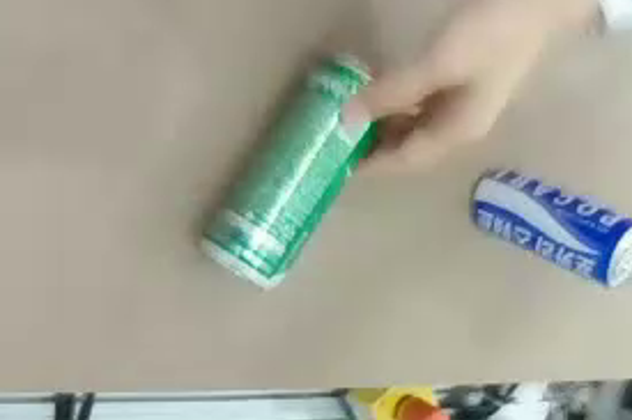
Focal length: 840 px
In the real world, the longest dimension of the green can is about 14.0 cm.
To grasp the green can, the gripper must open about 5.0 cm.
